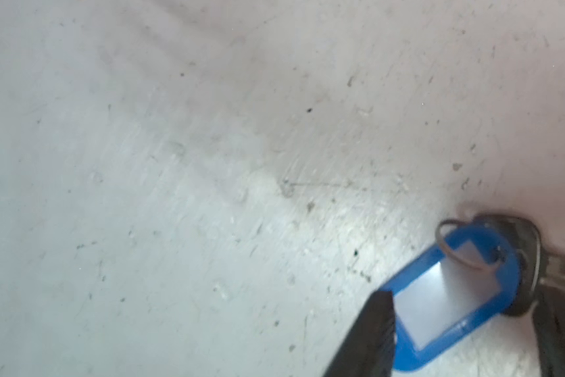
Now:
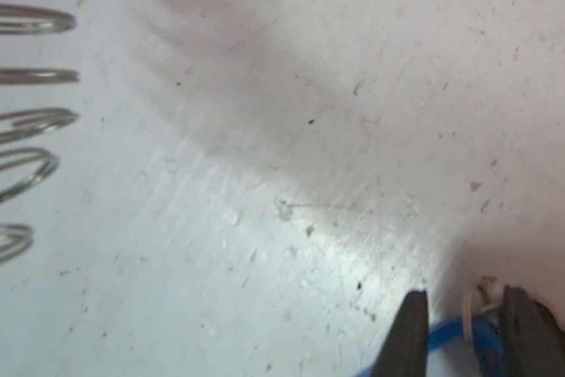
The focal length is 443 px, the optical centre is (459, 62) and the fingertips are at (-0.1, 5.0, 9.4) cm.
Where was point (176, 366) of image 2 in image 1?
[192, 325]
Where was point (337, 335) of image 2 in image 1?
[337, 294]
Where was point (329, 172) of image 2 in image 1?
[326, 155]
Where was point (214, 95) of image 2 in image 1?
[218, 85]
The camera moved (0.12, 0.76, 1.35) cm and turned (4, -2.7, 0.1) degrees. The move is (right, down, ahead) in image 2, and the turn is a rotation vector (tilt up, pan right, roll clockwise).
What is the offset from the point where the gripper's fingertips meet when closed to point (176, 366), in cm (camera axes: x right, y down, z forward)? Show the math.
In image 1: (192, 325)
Lens distortion: small
With the camera's turn undone = (192, 325) rotated by (-4, 2.7, -0.1) degrees = (209, 361)
Shift in x = 209 - 176 = 33 px
Pixels from centre = 209 - 459 = -250 px
Depth = (focal length * move right - pixels from centre * move ahead) / shift = (443 * 0.12 - (-250) * 1.35) / 33 = (53.16 - (-337.5)) / 33 = 390.66 / 33 = 11.8 cm
Right of the camera: about -7.5 cm
Down from the camera: about 7.6 cm
Offset = (right, down, depth) - fingertips = (-7.5, 7.6, 11.8) - (-0.1, 5.0, 9.4) = (-7.4, 2.6, 2.4) cm
Between the fingers? no
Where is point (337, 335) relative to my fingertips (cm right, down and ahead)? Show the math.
In image 1: (337, 294)
Lens distortion: small
With the camera's turn undone = (337, 294) rotated by (-4, 2.7, -0.1) degrees = (355, 332)
Shift in x = 355 - 337 = 18 px
Pixels from centre = 355 - 459 = -104 px
Depth = (focal length * move right - pixels from centre * move ahead) / shift = (443 * 0.12 - (-104) * 1.35) / 18 = (53.16 - (-140.4)) / 18 = 193.56 / 18 = 10.8 cm
Right of the camera: about -2.9 cm
Down from the camera: about 6.3 cm
Offset = (right, down, depth) - fingertips = (-2.9, 6.3, 10.8) - (-0.1, 5.0, 9.4) = (-2.8, 1.3, 1.4) cm
Between the fingers? maybe
